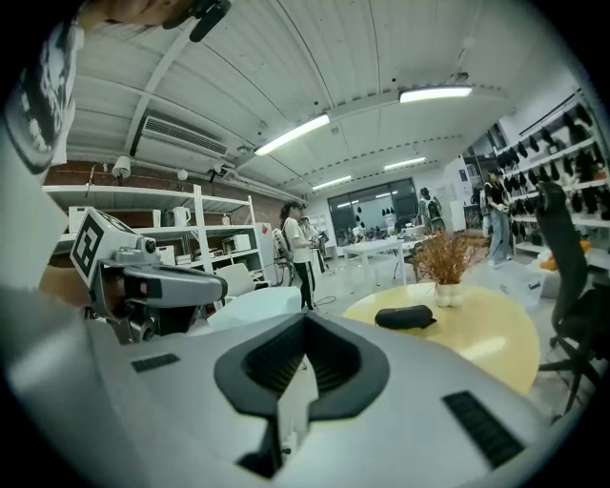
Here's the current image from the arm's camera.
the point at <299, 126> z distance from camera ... 1.59 m
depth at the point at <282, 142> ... 1.85 m
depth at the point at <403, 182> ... 4.06 m
